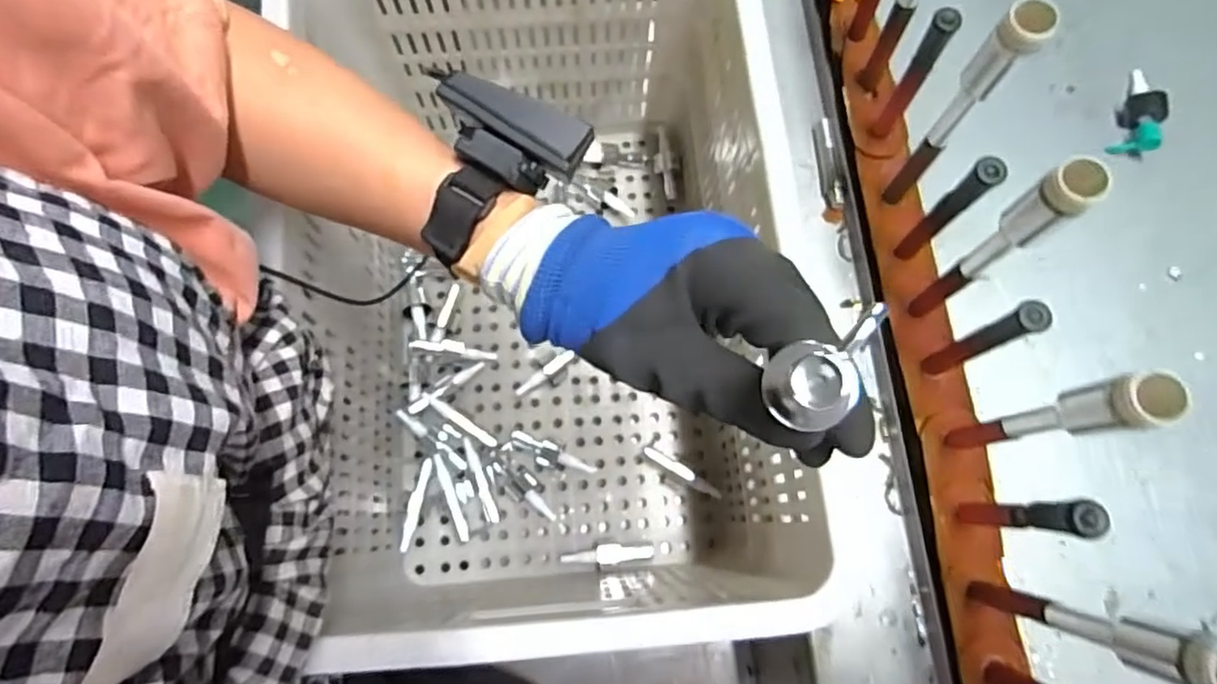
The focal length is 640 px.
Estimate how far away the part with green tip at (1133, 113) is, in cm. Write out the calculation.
Endpoints: (1139, 68), (1116, 155)
Physical size ≈ 7.9 cm
Apparent size = √((1139 - 1116)² + (155 - 68)²) = 90 px
Distance = focal length × physical size / apparent size = 640 × 7.9 / 90 = 56.2 cm
